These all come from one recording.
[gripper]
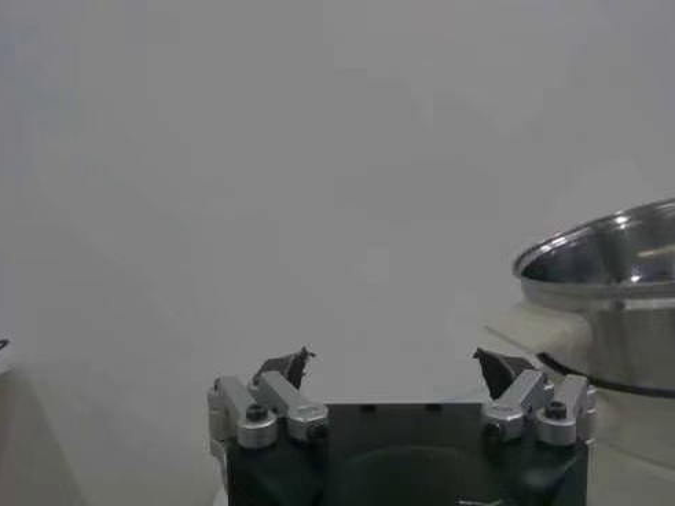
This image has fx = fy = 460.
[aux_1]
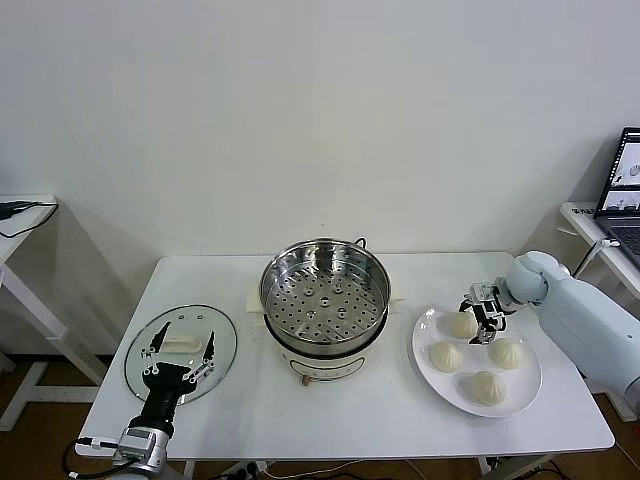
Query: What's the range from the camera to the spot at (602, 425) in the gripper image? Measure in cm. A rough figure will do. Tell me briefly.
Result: Maybe 31cm.
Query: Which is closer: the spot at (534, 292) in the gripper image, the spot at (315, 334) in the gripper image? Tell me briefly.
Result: It's the spot at (534, 292) in the gripper image.
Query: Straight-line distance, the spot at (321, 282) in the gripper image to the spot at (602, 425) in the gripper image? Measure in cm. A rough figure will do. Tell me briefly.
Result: I get 42cm.
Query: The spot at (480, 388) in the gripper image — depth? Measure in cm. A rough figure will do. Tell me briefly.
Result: That's 68cm.
